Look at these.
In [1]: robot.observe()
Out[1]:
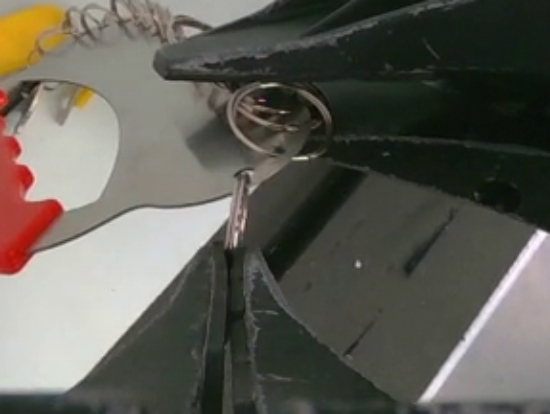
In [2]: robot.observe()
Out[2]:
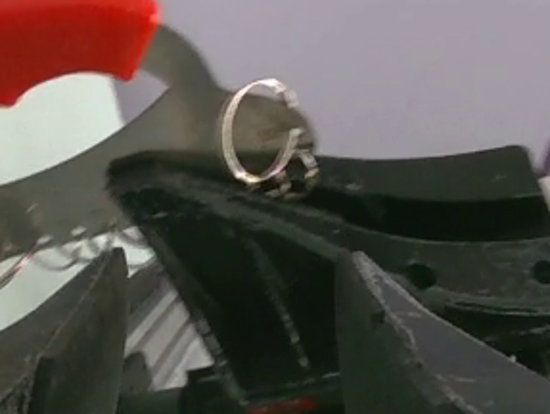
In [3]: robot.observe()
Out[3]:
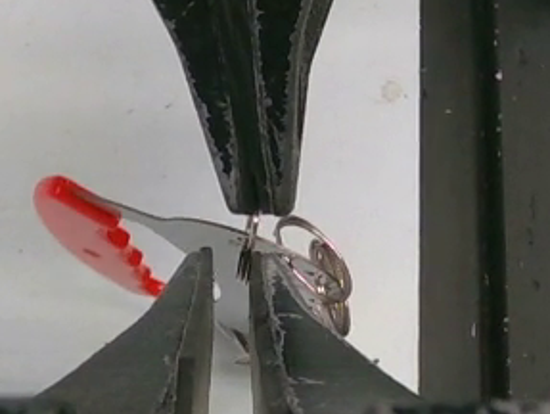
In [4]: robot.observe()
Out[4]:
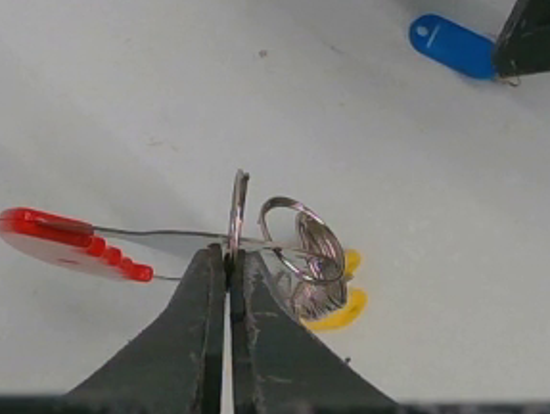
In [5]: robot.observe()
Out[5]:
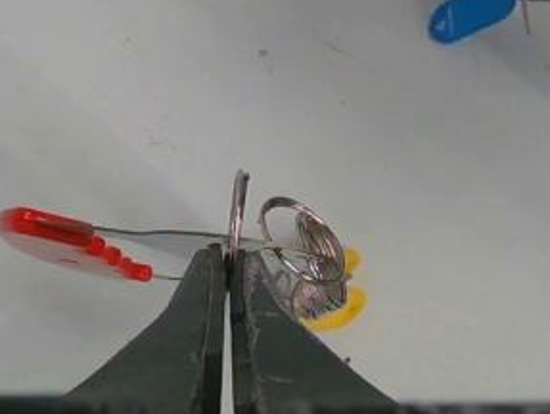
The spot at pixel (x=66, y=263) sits 34 centimetres from the camera.
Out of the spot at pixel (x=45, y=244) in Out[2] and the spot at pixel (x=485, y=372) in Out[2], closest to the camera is the spot at pixel (x=485, y=372) in Out[2].
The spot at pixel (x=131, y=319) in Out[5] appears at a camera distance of 34 centimetres.
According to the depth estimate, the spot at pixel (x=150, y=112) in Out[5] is 36 centimetres from the camera.
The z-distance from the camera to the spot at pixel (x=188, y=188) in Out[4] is 35 centimetres.
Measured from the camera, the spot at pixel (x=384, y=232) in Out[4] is 36 centimetres away.
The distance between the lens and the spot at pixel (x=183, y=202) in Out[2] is 18 centimetres.
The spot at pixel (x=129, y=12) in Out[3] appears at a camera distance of 42 centimetres.
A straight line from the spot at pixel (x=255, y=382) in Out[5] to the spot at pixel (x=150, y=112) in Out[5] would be 29 centimetres long.
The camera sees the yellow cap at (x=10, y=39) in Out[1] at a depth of 29 centimetres.
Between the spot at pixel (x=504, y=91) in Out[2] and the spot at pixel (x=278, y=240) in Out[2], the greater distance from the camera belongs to the spot at pixel (x=504, y=91) in Out[2].
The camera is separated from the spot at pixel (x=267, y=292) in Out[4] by 12 centimetres.
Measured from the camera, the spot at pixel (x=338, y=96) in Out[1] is 17 centimetres away.
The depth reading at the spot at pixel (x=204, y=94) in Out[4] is 37 centimetres.
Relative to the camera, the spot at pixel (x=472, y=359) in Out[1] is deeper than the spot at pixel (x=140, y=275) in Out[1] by 11 centimetres.
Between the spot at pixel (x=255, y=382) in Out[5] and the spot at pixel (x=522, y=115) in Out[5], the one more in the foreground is the spot at pixel (x=255, y=382) in Out[5].
